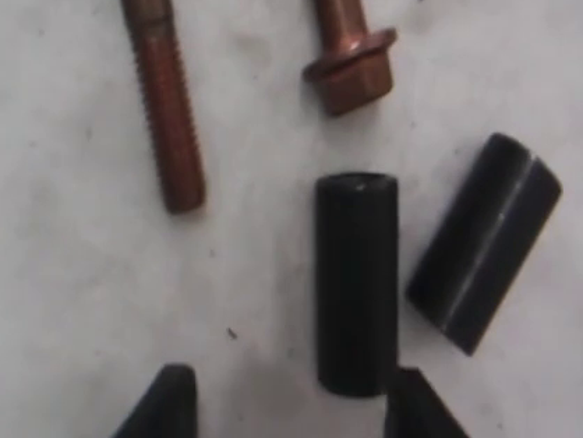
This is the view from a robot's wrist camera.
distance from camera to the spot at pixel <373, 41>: 125 mm
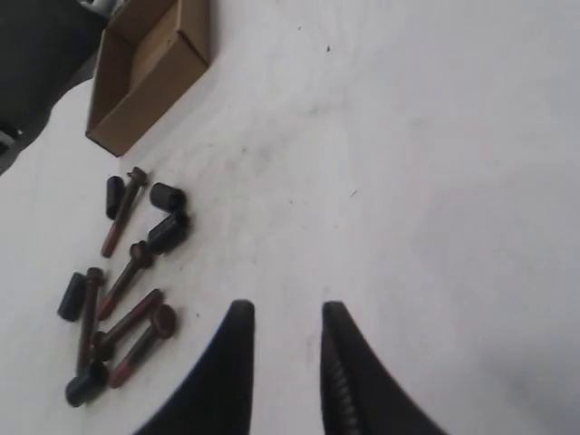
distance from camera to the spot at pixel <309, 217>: 244 mm
